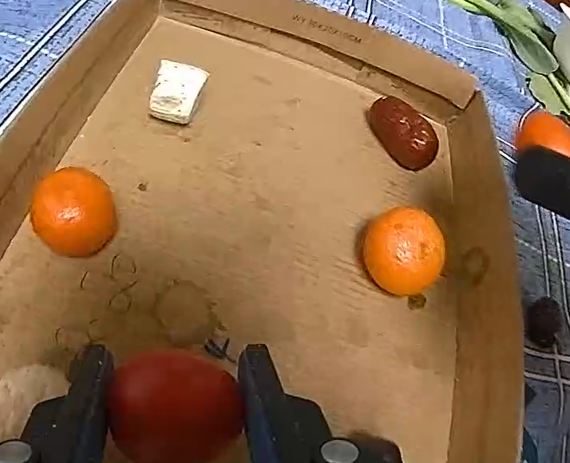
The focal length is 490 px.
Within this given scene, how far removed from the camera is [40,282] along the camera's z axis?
0.16 m

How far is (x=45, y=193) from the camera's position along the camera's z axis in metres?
0.15

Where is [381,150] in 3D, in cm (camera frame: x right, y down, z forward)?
(5.3, -4.3, 26.1)

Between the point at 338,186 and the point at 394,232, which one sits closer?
the point at 394,232

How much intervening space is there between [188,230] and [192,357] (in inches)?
3.69

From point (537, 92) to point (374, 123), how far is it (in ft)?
0.75

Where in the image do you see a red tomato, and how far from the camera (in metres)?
[174,409], 0.094 metres

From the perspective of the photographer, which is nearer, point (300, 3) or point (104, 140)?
point (104, 140)

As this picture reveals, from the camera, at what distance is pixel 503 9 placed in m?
0.45

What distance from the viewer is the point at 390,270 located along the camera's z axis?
0.19m

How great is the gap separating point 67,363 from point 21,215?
62 mm

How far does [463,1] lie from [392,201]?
1.045ft

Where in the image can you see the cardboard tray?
[489,204]

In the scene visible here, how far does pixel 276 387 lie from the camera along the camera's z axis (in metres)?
0.10

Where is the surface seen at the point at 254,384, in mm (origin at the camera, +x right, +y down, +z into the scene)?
(-6, 32, 99)

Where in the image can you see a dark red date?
[403,132]

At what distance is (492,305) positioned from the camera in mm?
203

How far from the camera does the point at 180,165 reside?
209 mm

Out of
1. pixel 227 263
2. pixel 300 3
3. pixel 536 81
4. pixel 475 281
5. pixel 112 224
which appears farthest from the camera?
pixel 536 81

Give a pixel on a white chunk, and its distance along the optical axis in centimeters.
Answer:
(179, 91), 20.1 centimeters

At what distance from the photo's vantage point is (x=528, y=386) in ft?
0.70
